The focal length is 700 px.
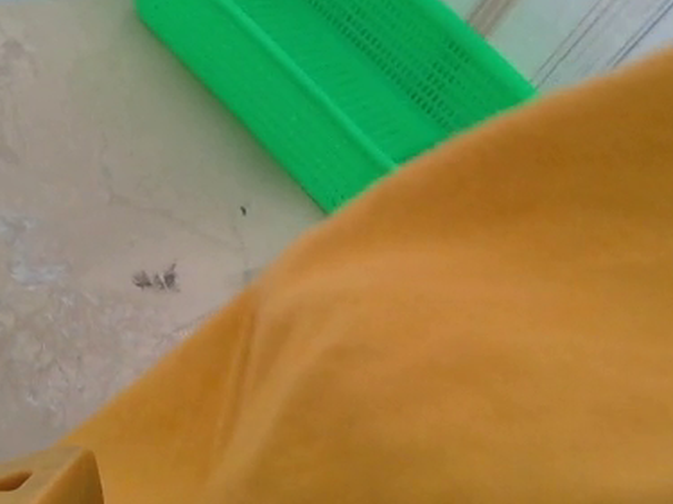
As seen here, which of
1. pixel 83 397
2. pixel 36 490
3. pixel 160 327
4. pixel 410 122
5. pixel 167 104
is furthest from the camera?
pixel 410 122

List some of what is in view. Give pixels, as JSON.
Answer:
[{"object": "shirt", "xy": [546, 382]}]

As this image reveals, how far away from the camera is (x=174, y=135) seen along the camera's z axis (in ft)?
1.73

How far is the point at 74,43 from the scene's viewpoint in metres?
0.53

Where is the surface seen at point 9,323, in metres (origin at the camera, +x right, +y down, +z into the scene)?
(-0.177, 0.039, 0.372)

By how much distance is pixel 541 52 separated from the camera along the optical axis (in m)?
0.64

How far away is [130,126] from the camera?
0.51m

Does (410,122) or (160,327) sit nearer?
(160,327)

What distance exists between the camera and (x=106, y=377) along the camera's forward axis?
0.38m

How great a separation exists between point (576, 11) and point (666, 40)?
3.07 inches

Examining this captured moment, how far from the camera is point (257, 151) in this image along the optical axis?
561 millimetres

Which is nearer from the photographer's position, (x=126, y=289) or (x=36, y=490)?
(x=36, y=490)

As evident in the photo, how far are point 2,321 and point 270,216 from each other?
210 mm

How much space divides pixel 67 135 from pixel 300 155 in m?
0.17

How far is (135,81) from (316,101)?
6.42 inches

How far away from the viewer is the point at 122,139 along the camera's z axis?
1.630 ft

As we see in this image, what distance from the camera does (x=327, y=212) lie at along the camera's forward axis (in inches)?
21.54

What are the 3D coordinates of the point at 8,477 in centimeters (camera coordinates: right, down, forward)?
(-3.9, 2.7, 8.1)
